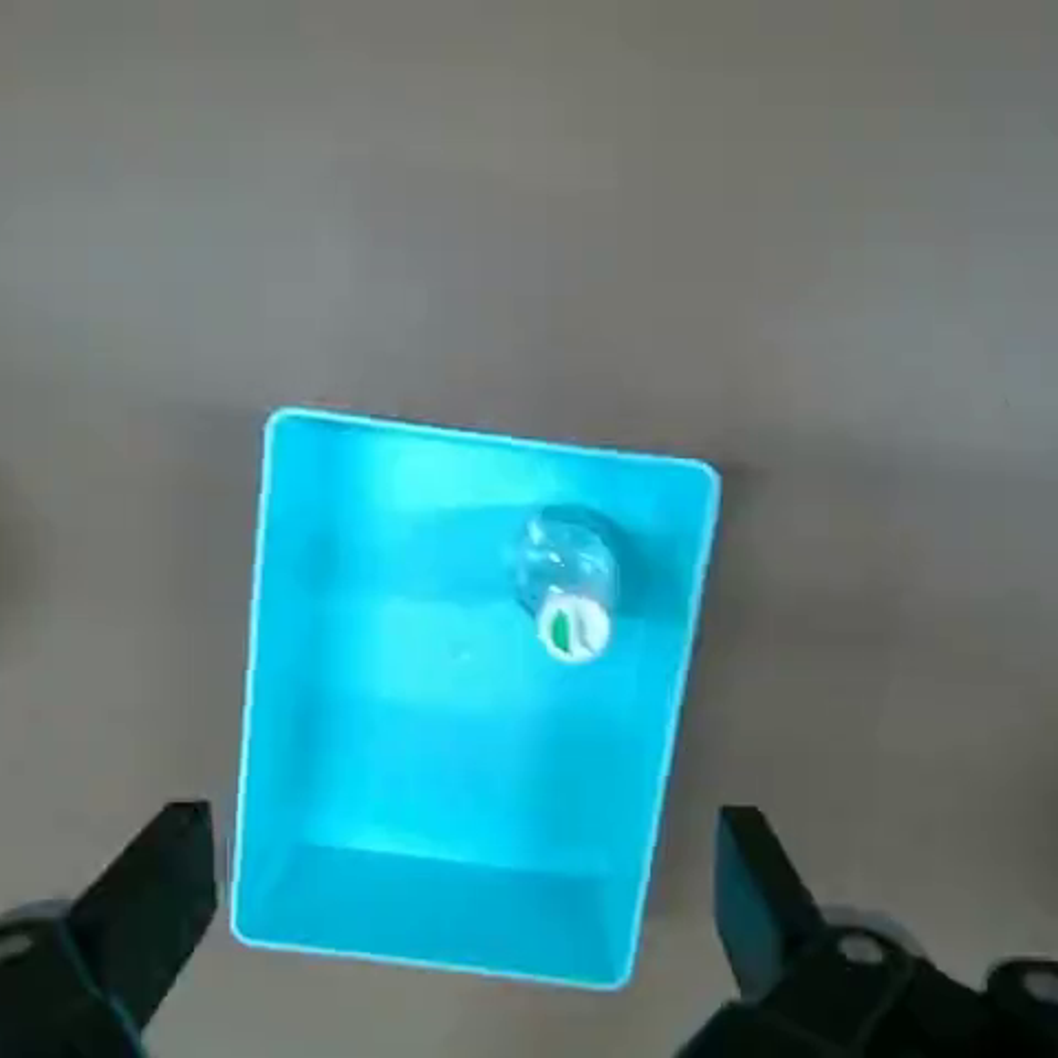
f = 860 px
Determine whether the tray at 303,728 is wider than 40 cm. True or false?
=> False.
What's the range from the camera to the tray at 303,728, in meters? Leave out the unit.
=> 0.575
